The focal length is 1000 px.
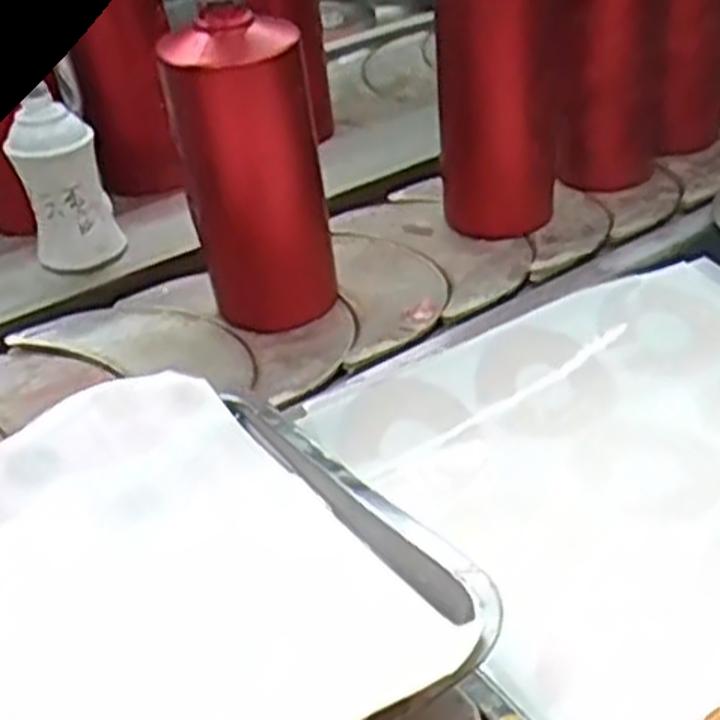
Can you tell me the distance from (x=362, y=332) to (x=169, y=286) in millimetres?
150

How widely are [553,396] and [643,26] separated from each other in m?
0.341

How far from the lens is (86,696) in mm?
401

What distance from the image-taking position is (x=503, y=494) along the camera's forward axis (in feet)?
1.778

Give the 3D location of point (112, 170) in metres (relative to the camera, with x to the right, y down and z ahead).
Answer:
(-0.214, -0.163, 0.910)

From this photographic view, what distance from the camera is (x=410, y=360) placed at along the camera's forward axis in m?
0.600

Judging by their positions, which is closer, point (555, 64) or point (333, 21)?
point (555, 64)

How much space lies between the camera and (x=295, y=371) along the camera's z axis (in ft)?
2.051

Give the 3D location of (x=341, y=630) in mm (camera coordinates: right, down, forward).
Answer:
(-8, 112, 411)

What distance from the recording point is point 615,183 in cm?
81.6

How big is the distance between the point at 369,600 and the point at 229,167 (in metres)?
0.309

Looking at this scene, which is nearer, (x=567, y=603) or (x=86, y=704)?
(x=86, y=704)

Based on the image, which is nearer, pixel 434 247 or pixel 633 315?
pixel 633 315

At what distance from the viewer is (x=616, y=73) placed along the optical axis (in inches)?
29.63

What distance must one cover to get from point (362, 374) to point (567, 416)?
124 mm

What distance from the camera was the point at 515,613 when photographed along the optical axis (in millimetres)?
463

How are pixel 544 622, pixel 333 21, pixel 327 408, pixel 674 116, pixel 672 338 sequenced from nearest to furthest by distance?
pixel 544 622 < pixel 327 408 < pixel 672 338 < pixel 674 116 < pixel 333 21

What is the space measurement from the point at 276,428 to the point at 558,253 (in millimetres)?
274

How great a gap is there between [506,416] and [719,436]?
124mm

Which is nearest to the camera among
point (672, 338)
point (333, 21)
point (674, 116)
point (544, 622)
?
point (544, 622)

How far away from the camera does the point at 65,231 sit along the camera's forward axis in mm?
724

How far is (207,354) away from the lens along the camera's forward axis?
0.657 m

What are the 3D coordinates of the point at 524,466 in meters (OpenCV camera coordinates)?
(0.094, 0.060, 0.559)
